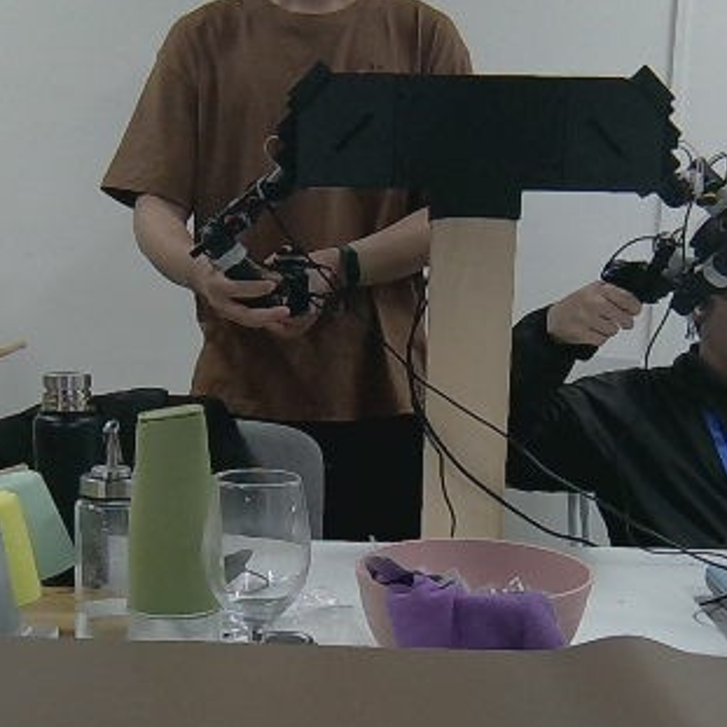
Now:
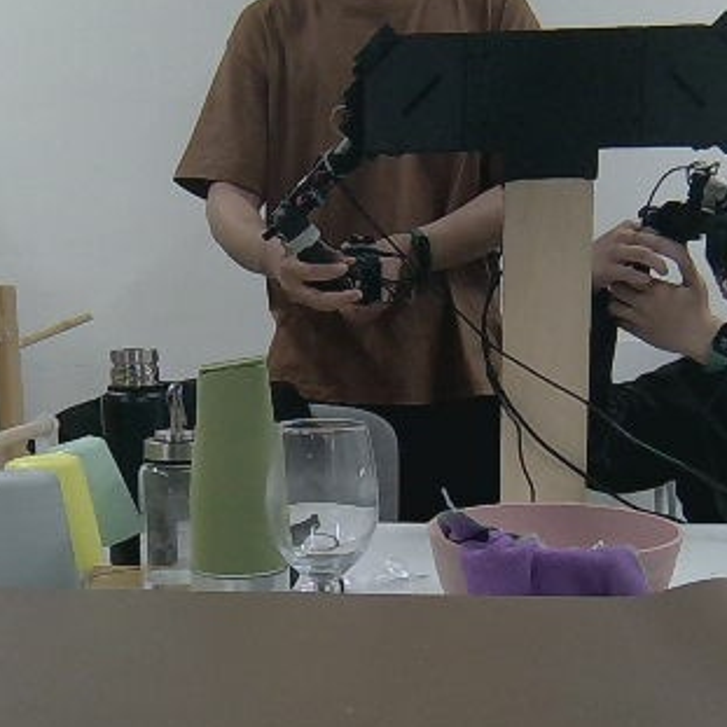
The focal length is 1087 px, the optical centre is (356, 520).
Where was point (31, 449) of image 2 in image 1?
out of view
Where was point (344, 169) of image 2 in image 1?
[276, 197]
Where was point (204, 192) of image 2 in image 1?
[131, 202]
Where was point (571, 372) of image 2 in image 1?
[492, 406]
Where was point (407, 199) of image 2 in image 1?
[336, 217]
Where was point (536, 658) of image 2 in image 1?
[457, 720]
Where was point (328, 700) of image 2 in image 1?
out of view
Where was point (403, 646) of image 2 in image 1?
[334, 706]
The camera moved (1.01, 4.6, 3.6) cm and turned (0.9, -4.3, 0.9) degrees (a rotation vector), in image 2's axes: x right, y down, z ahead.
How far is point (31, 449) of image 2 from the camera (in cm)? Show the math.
Match in image 1: out of view, so can't triangulate
Depth by eye ≈ 91.9 cm
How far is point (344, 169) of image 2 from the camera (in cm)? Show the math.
Match in image 1: (276, 197)
Lens distortion: small
Corrected for the turn = (276, 197) rotated by (-0.9, 4.3, -0.9) degrees = (353, 217)
Shift in y = 217 - 169 = 48 px
Pixels from centre = 217 - 520 = -303 px
Depth = (focal length · move down - pixels from centre · move ahead) / shift = (1087 · 4.6 - (-303) · 3.6) / 48 = (5000.2 - (-1090.8)) / 48 = 6091 / 48 = 126.9 cm
